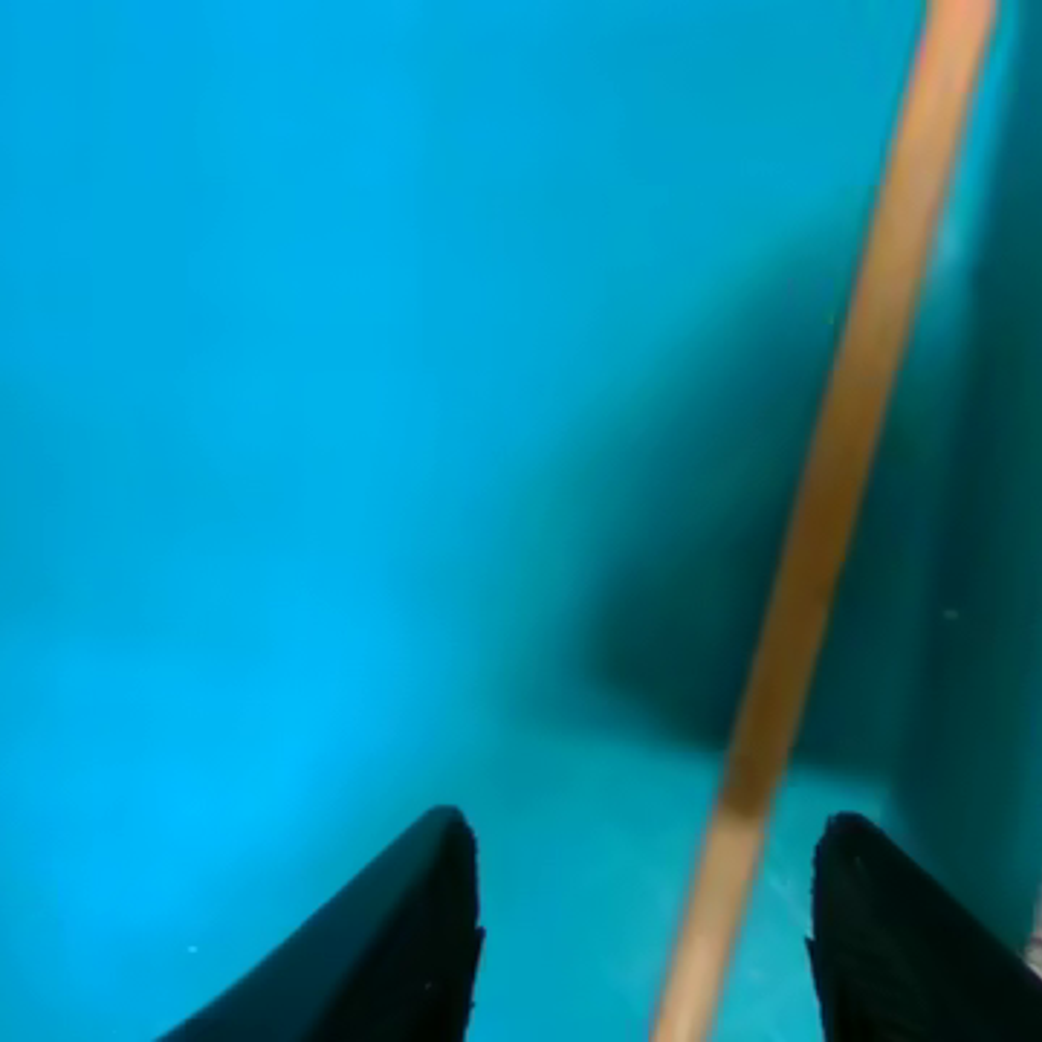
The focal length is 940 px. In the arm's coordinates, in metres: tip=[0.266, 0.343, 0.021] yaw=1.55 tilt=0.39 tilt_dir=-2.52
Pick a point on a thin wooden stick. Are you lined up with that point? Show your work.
Thin wooden stick: pixel (837, 493)
Going straight down, the gripper lands at: (689, 766)
Gap right in the picture ≈ 0.017 m
Gap up in the picture ≈ 0.035 m
Picture right, in the arm's axes = (cos(yaw), sin(yaw)) = (cos(1.55), sin(1.55)) = (0.021, 1.000)
Picture up, in the arm's axes = (-sin(yaw), cos(yaw)) = (-1.000, 0.021)
Move = gap right × picture right + gap up × picture up = 0.017 × (0.021, 1.000) + 0.035 × (-1.000, 0.021) = (-0.035, 0.018) m
New position = tip + move = (0.266, 0.343) + (-0.035, 0.018) = (0.231, 0.361) m
Length of the move = √((-0.035)² + 0.018²) = 0.039 m
Lined up (within 0.02 m)? 0.039 ≥ 0.02, so no
